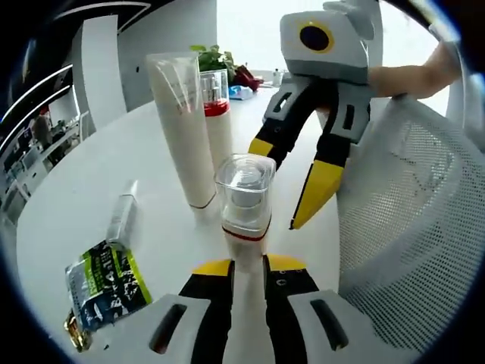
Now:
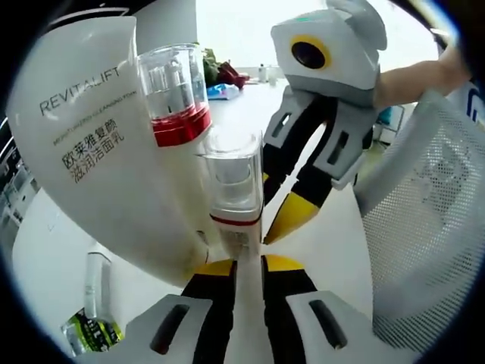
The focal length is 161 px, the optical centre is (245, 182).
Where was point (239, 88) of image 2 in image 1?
[253, 90]
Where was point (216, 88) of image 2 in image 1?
[232, 89]
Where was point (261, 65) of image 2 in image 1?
[275, 70]
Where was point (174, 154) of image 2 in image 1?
[213, 121]
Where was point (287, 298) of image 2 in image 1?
on the gripper
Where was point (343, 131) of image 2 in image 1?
moved
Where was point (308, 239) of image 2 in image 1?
[291, 197]
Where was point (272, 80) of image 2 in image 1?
hidden
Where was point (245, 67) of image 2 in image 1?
[259, 70]
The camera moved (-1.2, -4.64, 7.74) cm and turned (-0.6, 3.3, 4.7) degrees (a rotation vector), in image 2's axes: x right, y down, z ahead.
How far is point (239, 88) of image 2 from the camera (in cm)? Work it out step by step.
Same point in image 1: (253, 90)
Lens distortion: too large to triangulate
Estimated depth ≈ 78.0 cm
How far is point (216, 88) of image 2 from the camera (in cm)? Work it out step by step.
Same point in image 1: (232, 89)
Lens distortion: too large to triangulate
Estimated depth ≈ 61.4 cm
